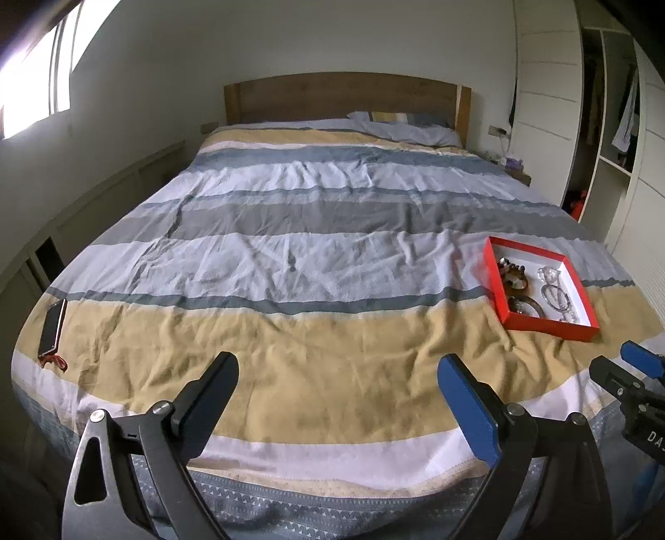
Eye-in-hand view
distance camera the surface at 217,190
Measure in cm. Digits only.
71.4
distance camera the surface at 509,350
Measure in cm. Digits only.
28.6
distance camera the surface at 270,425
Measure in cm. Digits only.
21.6
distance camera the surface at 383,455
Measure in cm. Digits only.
18.9
